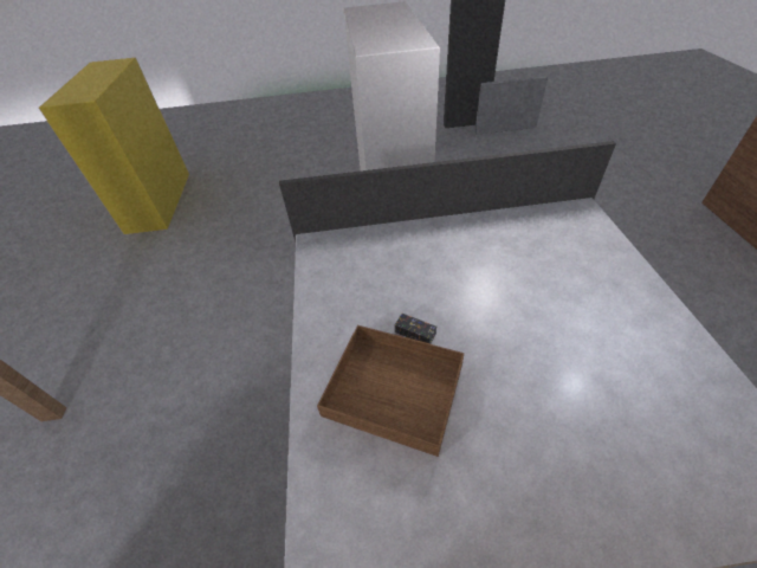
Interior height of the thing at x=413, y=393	2.1 in
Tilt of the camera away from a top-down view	43°
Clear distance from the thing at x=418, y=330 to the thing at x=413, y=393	1.1 in
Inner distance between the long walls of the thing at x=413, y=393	9.6 in
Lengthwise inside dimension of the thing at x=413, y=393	11.4 in
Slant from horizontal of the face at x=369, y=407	0°
